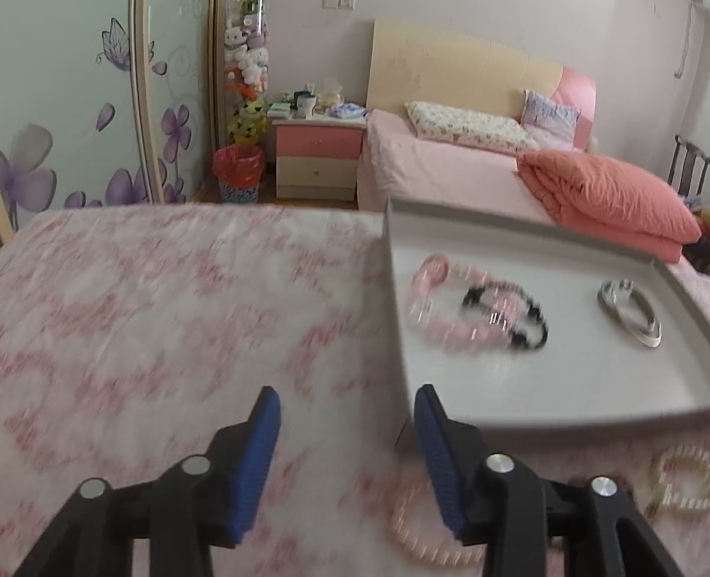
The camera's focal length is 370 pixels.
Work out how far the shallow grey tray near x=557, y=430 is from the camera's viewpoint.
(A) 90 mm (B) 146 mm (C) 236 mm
(B)
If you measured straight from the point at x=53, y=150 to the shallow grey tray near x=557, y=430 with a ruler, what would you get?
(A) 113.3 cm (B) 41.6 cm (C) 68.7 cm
(A)
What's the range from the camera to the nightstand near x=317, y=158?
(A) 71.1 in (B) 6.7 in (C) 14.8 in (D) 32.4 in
(A)
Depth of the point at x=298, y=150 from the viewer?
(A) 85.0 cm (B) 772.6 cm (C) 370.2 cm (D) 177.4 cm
(D)
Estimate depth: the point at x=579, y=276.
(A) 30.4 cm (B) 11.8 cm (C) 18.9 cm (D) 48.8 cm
(A)
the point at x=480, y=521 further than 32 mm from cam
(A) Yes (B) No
(A)
